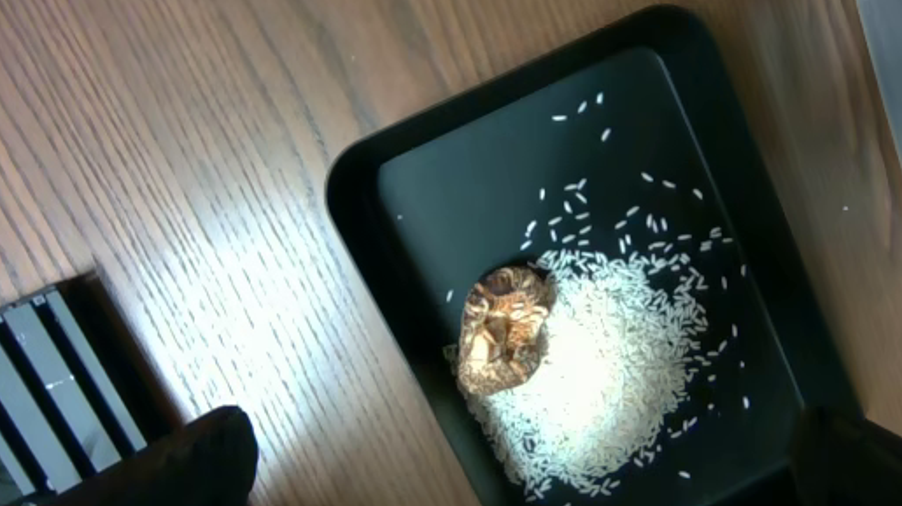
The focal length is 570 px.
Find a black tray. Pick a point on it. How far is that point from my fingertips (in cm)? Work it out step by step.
Where the fingertips would meet: pixel (518, 433), depth ≈ 9.5 cm
Black tray: pixel (433, 189), depth ≈ 28.5 cm
Ahead = object depth - fingertip depth = 28.5 - 9.5 = 19.0 cm
Right of the fingertips ≈ -4.4 cm
Down from the fingertips ≈ -5.5 cm
Distance = √(ahead² + right² + down²) = √(19.0² + (-4.4)² + (-5.5)²) = 20.3 cm
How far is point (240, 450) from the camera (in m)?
0.091
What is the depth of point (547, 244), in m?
0.293
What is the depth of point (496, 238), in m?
0.290
